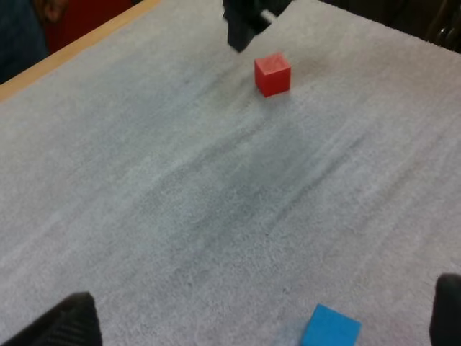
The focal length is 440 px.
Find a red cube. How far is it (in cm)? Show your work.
Location: (272, 68)
Edge pixels: (268, 56), (278, 93)
Size in the image = √((278 − 268)² + (93 − 56)²) = 38 px
Real size ≈ 4.7 cm
Depth = focal length × real size / size in the image = 440 × 4.7 / 38 = 54.4 cm
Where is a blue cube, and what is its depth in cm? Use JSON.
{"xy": [330, 328], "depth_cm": 32.2}
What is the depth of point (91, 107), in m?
0.51
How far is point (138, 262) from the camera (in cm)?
40.1
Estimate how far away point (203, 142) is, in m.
0.49
